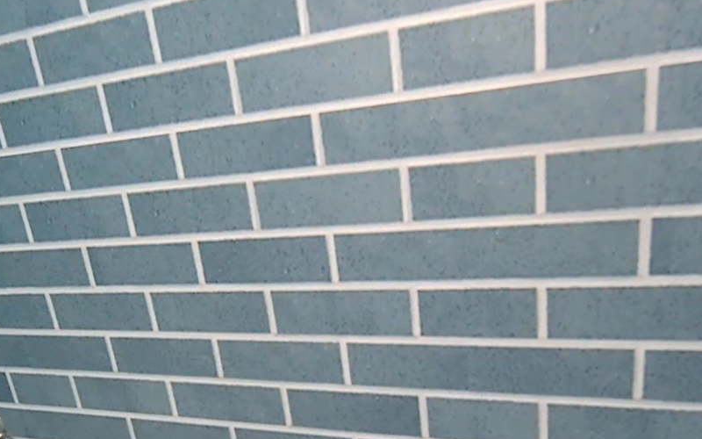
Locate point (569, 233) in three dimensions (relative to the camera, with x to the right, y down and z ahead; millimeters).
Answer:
(147, 12, 404)

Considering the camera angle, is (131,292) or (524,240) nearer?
(524,240)

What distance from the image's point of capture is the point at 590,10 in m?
0.385

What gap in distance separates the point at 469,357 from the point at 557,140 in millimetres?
157

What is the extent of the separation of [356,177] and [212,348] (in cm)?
20.2

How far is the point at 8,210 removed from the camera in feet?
1.893

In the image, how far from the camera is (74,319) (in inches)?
22.67

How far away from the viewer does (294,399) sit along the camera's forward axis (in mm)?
508

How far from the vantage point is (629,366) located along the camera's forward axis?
0.400 meters

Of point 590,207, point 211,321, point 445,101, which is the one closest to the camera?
point 590,207

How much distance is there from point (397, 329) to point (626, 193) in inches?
7.24

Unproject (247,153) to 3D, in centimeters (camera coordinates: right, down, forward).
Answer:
(-8.0, -4.3, 47.9)

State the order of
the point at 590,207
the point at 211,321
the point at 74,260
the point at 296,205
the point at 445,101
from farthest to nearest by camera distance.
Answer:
the point at 74,260 → the point at 211,321 → the point at 296,205 → the point at 445,101 → the point at 590,207

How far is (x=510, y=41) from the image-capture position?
1.322 ft

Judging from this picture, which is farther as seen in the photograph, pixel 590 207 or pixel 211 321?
pixel 211 321

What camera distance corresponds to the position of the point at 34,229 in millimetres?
570

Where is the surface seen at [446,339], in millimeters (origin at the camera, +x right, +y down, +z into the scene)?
(74, 88, 448)

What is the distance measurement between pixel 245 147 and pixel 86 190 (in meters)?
0.167

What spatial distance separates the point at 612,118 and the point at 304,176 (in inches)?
8.50

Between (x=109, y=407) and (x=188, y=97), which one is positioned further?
(x=109, y=407)

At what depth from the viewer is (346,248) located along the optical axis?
465mm

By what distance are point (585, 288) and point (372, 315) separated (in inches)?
6.27

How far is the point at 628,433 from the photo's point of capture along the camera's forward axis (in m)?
0.407
